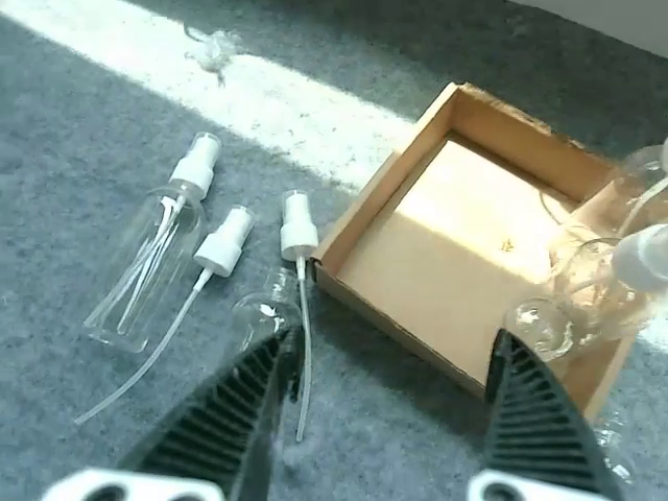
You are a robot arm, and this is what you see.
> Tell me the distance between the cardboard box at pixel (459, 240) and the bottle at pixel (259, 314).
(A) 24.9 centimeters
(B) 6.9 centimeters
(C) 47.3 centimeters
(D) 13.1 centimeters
(D) 13.1 centimeters
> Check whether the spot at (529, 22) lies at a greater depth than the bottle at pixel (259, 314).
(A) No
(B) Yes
(B) Yes
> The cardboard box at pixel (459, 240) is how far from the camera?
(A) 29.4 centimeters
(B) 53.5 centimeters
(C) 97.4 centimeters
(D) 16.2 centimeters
(A) 29.4 centimeters
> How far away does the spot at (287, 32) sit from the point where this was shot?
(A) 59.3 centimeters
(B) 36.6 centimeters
(B) 36.6 centimeters
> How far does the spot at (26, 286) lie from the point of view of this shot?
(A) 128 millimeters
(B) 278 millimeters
(B) 278 millimeters
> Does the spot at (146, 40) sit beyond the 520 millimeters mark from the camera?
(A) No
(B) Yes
(A) No
